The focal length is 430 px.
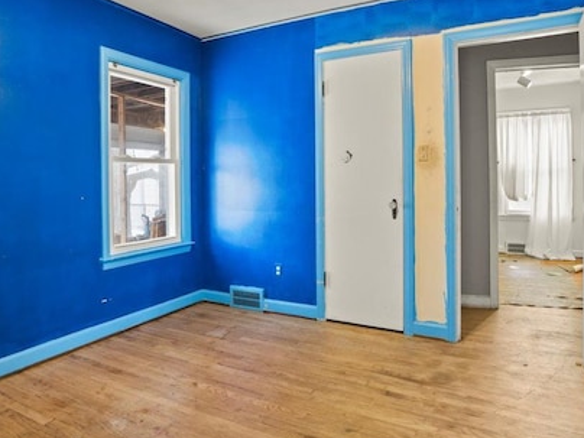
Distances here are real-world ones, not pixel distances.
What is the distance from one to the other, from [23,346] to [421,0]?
12.1 feet

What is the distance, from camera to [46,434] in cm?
205

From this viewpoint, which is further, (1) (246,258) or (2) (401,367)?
(1) (246,258)

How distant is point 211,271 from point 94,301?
1.28m

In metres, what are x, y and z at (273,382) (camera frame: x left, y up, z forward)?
(0.11, -0.95, 2.58)

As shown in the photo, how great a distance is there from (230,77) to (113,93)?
42.9 inches

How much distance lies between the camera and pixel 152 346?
3.12 meters

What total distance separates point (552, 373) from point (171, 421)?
7.33ft

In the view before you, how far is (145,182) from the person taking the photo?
12.7ft

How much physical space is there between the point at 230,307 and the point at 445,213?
2129mm

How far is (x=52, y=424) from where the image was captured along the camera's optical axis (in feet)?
7.00

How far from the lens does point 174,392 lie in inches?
96.8

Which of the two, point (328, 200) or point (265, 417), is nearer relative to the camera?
point (265, 417)

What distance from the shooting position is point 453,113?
10.2 feet

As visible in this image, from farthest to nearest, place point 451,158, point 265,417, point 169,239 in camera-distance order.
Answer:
point 169,239, point 451,158, point 265,417

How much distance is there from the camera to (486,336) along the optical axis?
11.0 feet

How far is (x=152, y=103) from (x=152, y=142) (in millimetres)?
370

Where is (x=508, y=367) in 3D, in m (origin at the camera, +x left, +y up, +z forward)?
(-1.34, -0.92, 2.79)

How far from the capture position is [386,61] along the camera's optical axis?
10.7 feet

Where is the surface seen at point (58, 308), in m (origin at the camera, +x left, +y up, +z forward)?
(1.62, -0.61, 2.95)

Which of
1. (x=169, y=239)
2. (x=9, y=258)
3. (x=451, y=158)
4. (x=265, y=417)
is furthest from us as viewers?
(x=169, y=239)

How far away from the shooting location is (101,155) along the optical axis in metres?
3.16

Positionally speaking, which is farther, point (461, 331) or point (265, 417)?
point (461, 331)
